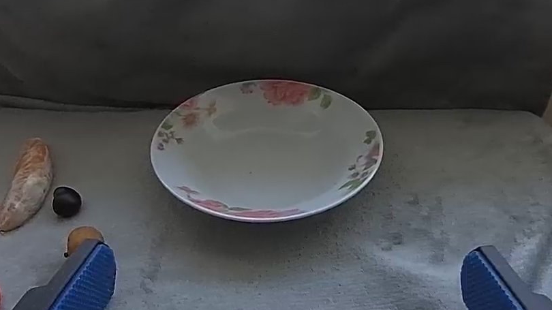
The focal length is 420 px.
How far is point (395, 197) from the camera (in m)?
0.31
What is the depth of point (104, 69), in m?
0.39
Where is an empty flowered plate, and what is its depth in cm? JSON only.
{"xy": [174, 167], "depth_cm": 30.8}
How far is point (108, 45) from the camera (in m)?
0.37
